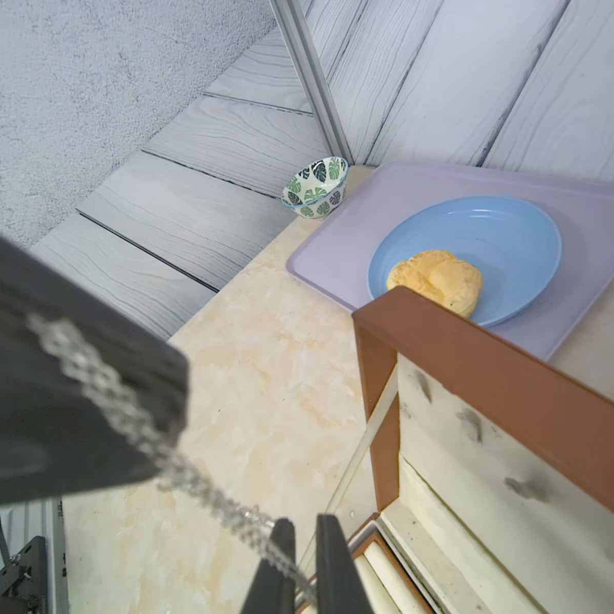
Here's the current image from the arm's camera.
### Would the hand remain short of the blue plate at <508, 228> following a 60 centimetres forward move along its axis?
no

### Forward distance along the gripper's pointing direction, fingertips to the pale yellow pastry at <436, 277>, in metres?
0.280 metres

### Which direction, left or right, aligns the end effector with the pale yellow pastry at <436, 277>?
right

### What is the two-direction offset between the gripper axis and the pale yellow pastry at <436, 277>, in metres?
0.137 metres to the right; 0.029 metres down

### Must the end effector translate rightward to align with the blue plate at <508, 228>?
yes

